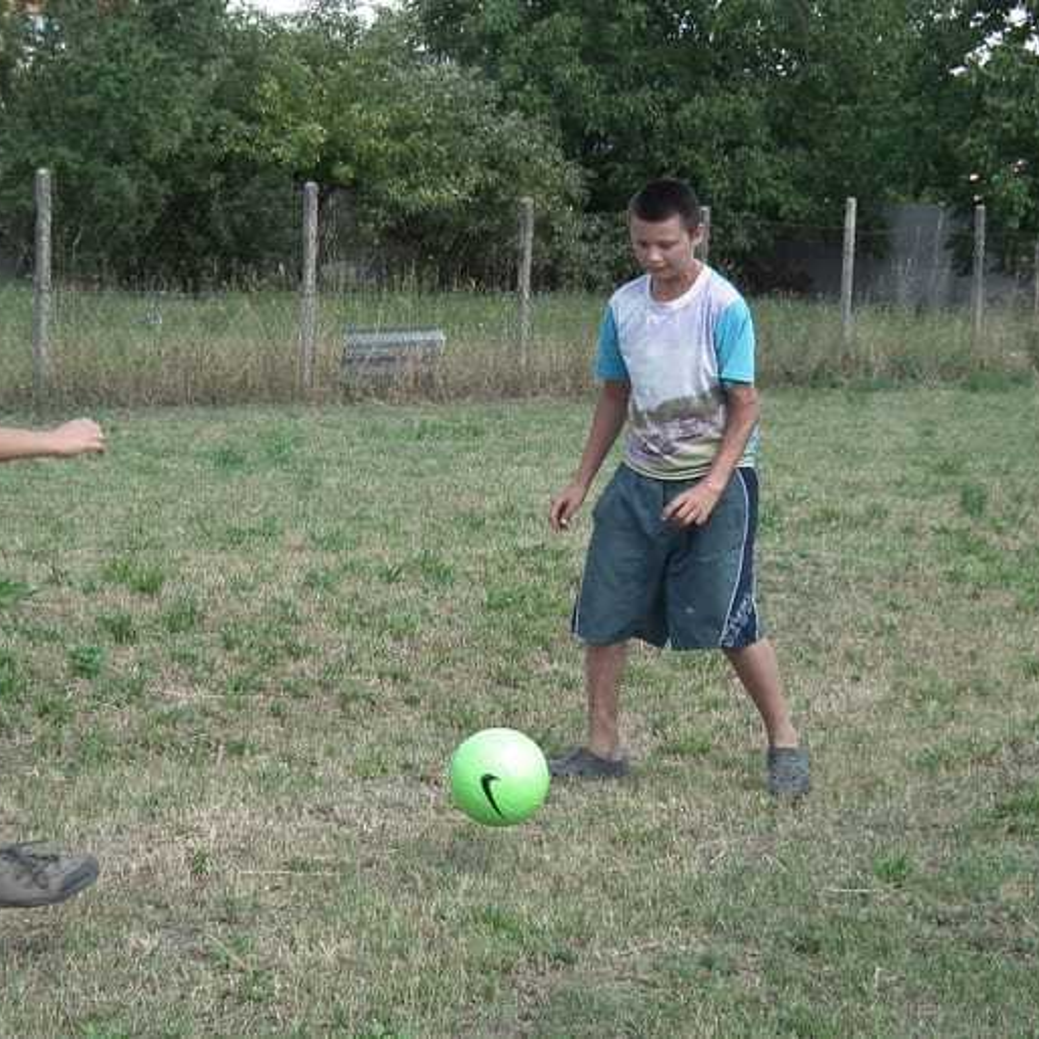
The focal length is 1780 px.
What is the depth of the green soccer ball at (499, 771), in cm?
478.1
